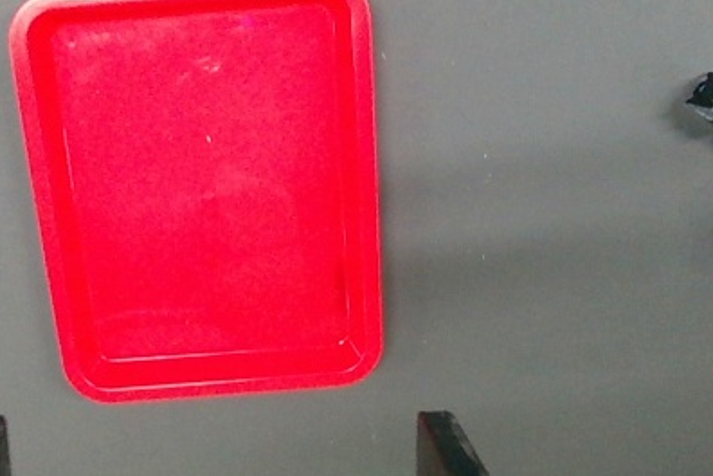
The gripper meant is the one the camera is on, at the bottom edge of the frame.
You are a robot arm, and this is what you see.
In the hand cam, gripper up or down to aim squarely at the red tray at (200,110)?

up

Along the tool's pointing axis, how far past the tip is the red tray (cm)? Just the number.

39.3

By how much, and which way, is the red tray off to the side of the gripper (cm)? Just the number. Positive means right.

-3.6

